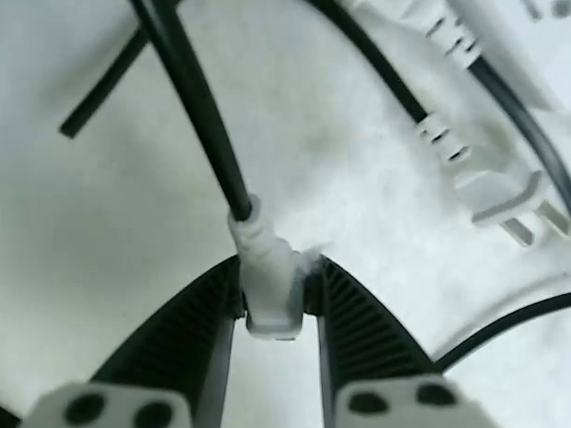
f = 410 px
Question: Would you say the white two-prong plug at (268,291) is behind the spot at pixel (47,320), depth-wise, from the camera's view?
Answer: No

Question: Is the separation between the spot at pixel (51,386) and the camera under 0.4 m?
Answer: Yes

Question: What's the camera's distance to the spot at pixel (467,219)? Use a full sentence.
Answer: The spot at pixel (467,219) lies at roughly 13.8 cm from the camera.

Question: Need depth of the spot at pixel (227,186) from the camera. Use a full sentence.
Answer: From where the picture was taken, the spot at pixel (227,186) is about 9.0 cm away.

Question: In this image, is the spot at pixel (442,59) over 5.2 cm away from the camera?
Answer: Yes

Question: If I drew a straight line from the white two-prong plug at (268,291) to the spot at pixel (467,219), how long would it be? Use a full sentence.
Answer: The estimated distance from the spot at pixel (467,219) to the white two-prong plug at (268,291) is 7.1 cm.

